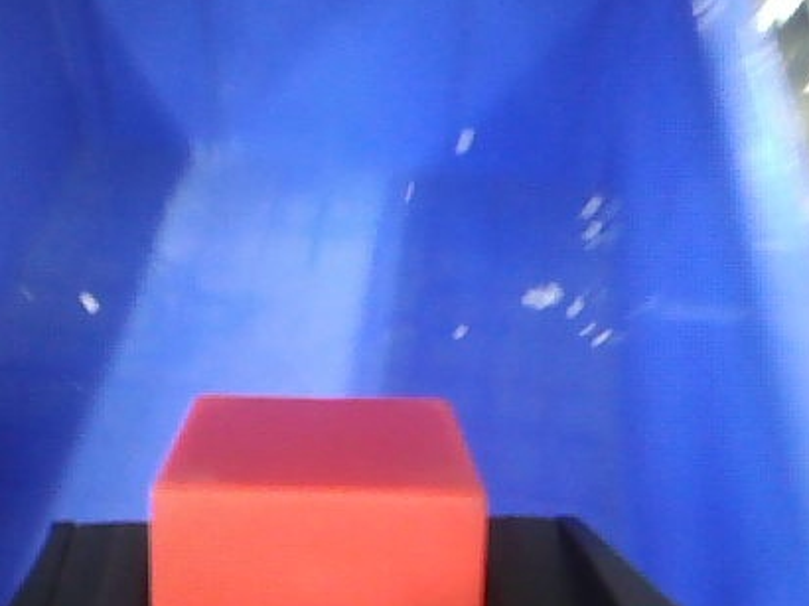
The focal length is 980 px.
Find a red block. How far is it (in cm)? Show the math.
Position in the image: (318, 595)
Opposite edges: (151, 592), (484, 598)
Apparent size = sqrt((484 - 151)^2 + (598 - 592)^2) = 333 px
Real size: about 3.4 cm
Depth = focal length * real size / apparent size = 980 * 3.4 / 333 = 10.0 cm
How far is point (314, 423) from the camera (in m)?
0.113
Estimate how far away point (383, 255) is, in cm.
52.9
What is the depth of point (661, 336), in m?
0.408
